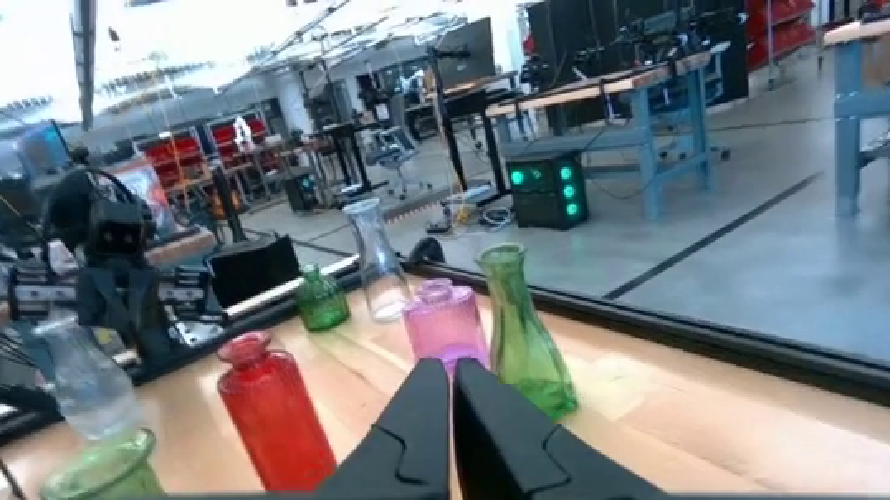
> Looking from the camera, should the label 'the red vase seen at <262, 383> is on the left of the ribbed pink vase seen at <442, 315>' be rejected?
No
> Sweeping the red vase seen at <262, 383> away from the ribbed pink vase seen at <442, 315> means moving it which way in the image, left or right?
Left
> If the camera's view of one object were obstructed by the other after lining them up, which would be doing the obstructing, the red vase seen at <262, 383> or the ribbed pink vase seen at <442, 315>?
The red vase
